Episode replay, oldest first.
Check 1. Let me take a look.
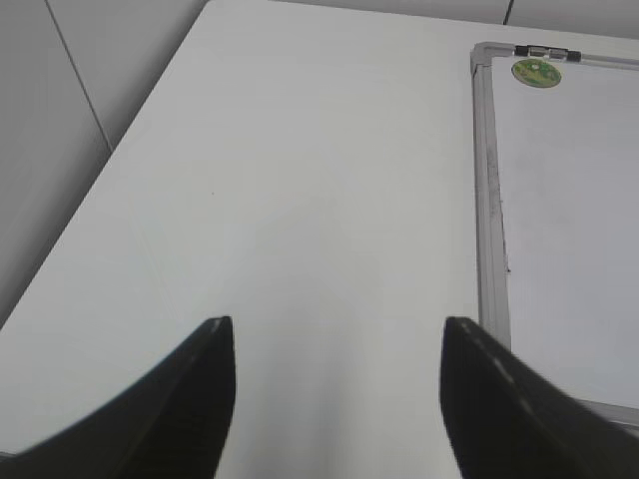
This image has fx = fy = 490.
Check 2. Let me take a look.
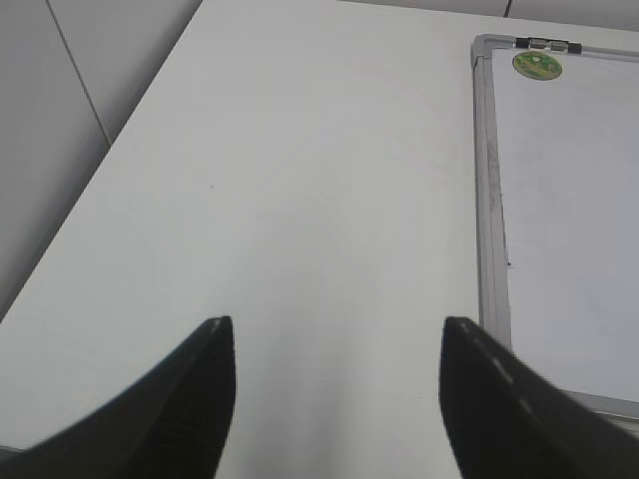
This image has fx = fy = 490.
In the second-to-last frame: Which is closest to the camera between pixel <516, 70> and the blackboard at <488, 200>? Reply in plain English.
Of pixel <516, 70> and the blackboard at <488, 200>, the lower depth value goes to the blackboard at <488, 200>.
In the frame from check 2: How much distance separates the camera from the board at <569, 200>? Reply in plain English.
Measured from the camera, the board at <569, 200> is 17.9 inches away.
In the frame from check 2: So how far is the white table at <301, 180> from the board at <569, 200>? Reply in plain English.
Taking depth into account, the white table at <301, 180> and the board at <569, 200> are 9.8 inches apart.
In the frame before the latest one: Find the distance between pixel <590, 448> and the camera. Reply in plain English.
Pixel <590, 448> sits 2.6 inches from the camera.
